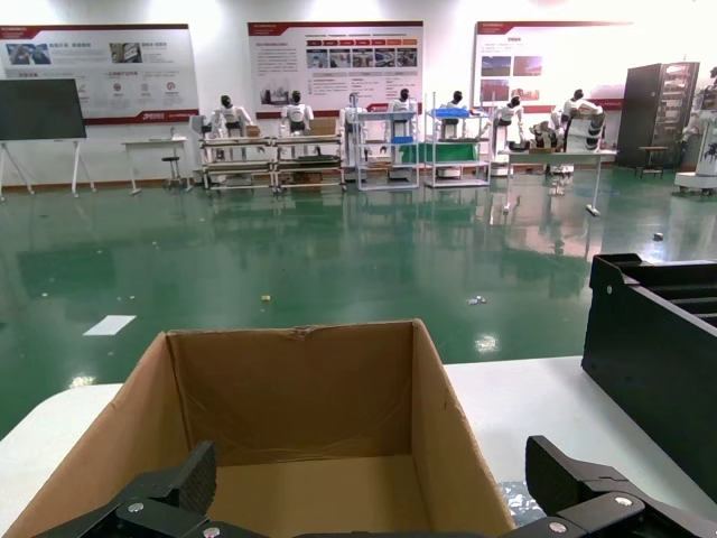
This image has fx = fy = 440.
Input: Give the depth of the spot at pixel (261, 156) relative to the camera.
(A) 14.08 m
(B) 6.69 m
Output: (B)
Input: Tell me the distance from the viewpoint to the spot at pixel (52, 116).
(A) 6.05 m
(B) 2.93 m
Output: (A)
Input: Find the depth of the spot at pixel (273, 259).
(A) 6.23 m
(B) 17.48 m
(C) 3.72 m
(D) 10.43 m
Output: (C)
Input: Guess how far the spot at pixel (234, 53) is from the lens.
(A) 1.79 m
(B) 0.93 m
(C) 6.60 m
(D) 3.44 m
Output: (C)
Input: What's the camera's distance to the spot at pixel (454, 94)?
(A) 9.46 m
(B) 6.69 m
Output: (B)
